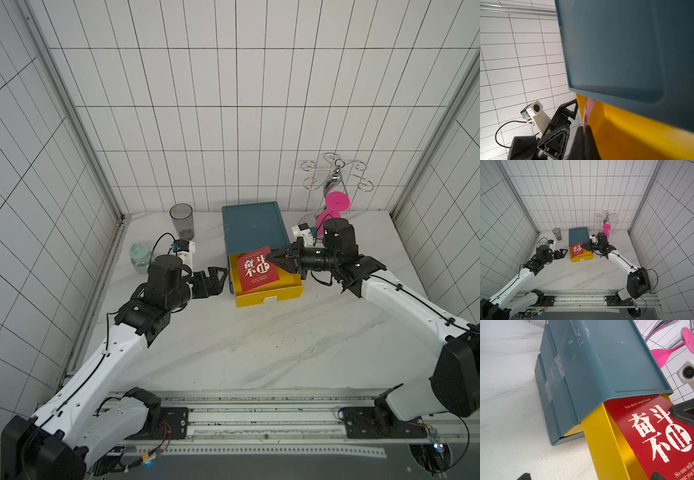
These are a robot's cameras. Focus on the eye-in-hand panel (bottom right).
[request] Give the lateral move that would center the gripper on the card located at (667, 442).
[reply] right by 3.8 inches
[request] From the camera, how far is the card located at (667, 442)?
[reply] 5.9 inches
